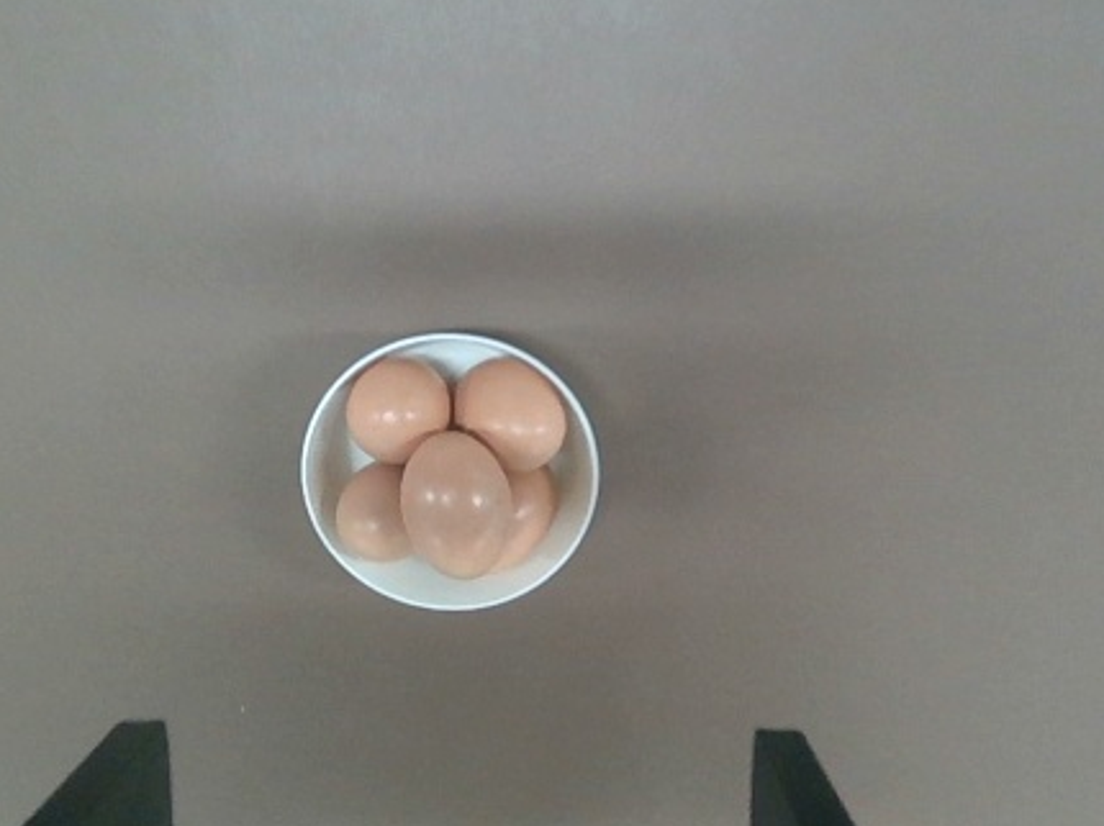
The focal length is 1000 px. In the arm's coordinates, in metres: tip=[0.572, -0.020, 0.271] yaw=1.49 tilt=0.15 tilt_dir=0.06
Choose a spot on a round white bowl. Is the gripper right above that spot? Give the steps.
Round white bowl: at (324, 465)
Going straight down, the gripper lands at: (488, 387)
Offset right in the picture ≈ -0.068 m
Offset up in the picture ≈ -0.036 m
Picture right, in the arm's axes = (cos(yaw), sin(yaw)) = (cos(1.49), sin(1.49)) = (0.081, 0.997)
Picture up, in the arm's axes = (-sin(yaw), cos(yaw)) = (-0.997, 0.081)
Move = offset right * picture right + offset up * picture up = -0.068 * (0.081, 0.997) + (-0.036) * (-0.997, 0.081) = (0.030, -0.071) m
New position = tip + move = (0.572, -0.020) + (0.030, -0.071) = (0.602, -0.091) m
Length of the move = sqrt(0.030^2 + (-0.071)^2) = 0.077 m
Lined up (within 0.02 m)? 0.077 >= 0.02, so no
